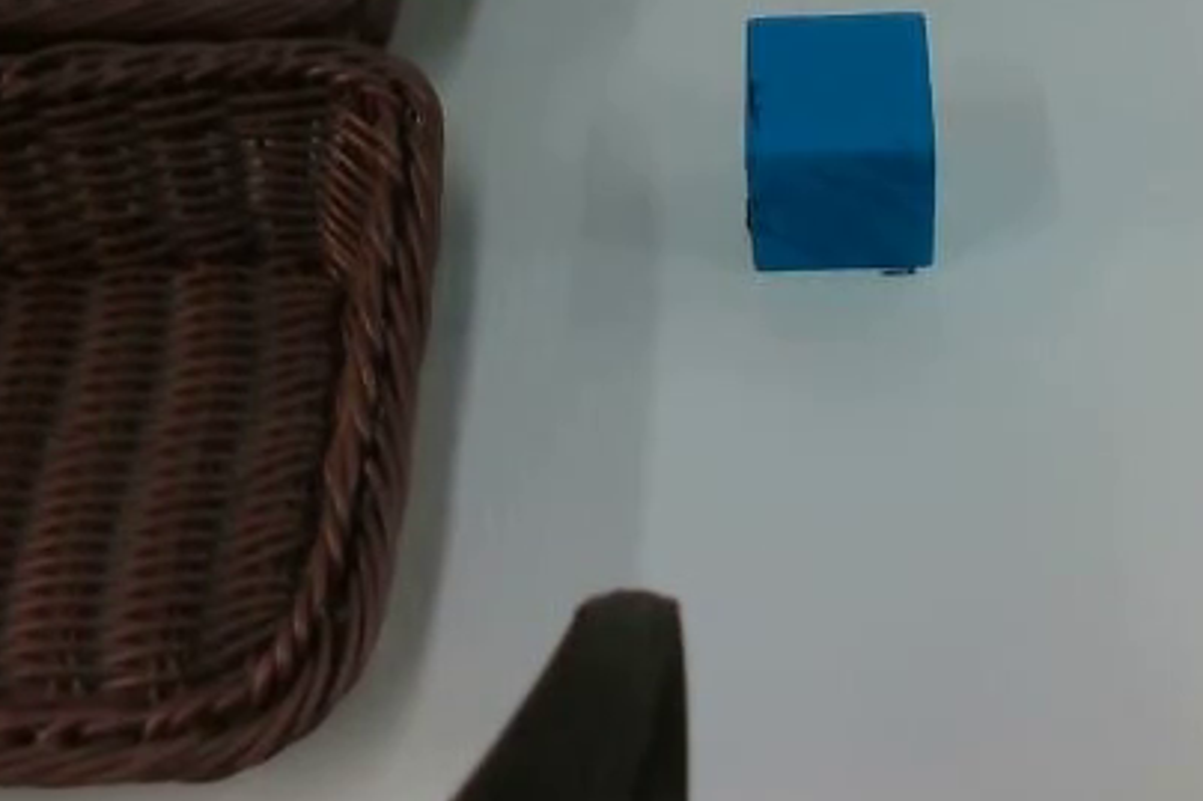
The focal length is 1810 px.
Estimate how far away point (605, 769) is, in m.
0.091
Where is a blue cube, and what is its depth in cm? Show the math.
Position in the image: (841, 141)
Edges: (841, 16), (841, 269)
Size in the image = 269 − 16 = 253 px
Real size ≈ 6.7 cm
Depth = focal length × real size ÷ size in the image = 1810 × 6.7 ÷ 253 = 47.9 cm
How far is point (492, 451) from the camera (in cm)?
45.6
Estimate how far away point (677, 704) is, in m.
0.103
